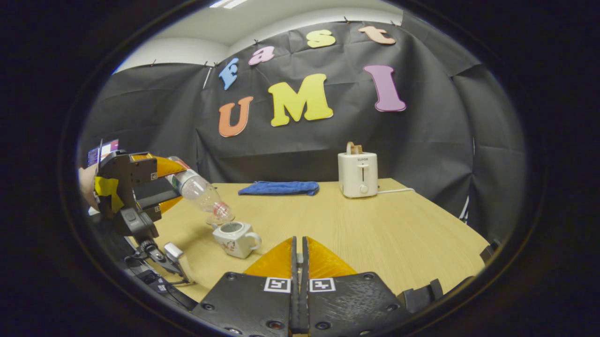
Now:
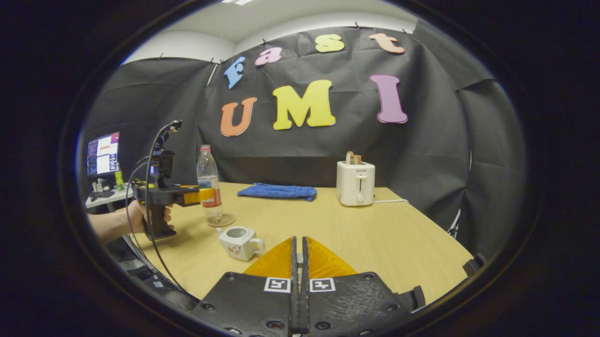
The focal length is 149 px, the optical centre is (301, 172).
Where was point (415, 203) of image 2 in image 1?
[422, 192]
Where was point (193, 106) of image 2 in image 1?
[191, 110]
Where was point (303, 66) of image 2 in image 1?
[297, 62]
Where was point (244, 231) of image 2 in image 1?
[240, 226]
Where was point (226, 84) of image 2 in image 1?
[221, 86]
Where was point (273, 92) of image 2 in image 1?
[269, 90]
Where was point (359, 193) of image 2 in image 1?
[362, 183]
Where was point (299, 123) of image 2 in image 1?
[296, 118]
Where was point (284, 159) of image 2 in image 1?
[284, 155]
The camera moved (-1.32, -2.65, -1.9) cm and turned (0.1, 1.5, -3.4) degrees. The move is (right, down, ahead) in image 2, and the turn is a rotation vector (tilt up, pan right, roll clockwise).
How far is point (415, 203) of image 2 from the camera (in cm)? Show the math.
Same point in image 1: (422, 192)
Lens distortion: too large to triangulate
Depth by eye ≈ 56.8 cm
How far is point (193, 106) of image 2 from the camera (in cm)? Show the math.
Same point in image 1: (191, 110)
Lens distortion: too large to triangulate
Depth by eye ≈ 93.4 cm
